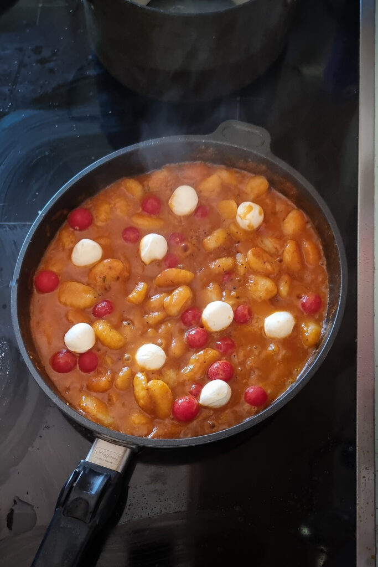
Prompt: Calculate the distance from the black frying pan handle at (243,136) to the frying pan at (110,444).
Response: 288 mm

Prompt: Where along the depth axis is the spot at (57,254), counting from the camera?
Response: 701 mm

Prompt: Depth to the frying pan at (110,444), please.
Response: 606 mm

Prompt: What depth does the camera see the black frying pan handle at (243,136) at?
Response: 686 mm

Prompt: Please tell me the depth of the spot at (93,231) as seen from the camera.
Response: 710 mm

